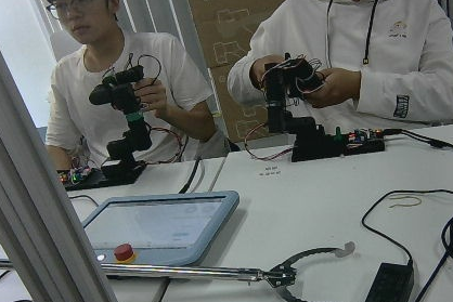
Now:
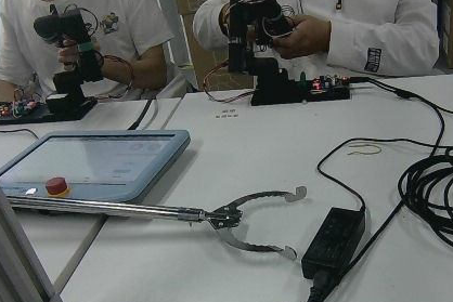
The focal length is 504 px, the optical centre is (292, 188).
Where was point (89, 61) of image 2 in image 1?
[140, 129]
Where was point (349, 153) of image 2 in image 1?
[391, 205]
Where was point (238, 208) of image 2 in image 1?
[292, 266]
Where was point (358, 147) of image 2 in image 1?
[398, 200]
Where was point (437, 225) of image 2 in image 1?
out of view
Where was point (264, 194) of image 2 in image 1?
[315, 251]
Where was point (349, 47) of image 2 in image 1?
[378, 95]
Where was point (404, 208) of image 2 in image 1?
[449, 259]
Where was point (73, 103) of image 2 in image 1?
[125, 168]
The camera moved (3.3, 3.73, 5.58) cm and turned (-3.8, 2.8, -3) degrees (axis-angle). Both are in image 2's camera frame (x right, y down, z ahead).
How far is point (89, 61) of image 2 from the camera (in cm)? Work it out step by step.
Match in image 1: (140, 129)
Lens distortion: small
Without the rotation = (140, 129) rotated by (3.8, -2.8, 3) degrees = (115, 85)
Shift in x = 115 − 89 = 26 px
Pixels from centre = 115 − 292 = -177 px
Depth = (focal length × move right − pixels from centre × move ahead) ÷ shift = (504 × 3.3 − (-177) × 5.58) ÷ 26 = (1663.2 − (-987.66)) ÷ 26 = 2650.86 ÷ 26 = 102.0 cm
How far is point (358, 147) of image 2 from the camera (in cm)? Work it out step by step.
Match in image 1: (398, 200)
Lens distortion: small
Without the rotation = (398, 200) rotated by (3.8, -2.8, 3) degrees = (373, 171)
Shift in y = 171 − 147 = 24 px
Pixels from centre = 171 − 188 = -17 px
Depth = (focal length × move down − pixels from centre × move ahead) ÷ shift = (504 × 3.73 − (-17) × 5.58) ÷ 24 = (1879.92 − (-94.86)) ÷ 24 = 1974.78 ÷ 24 = 82.3 cm
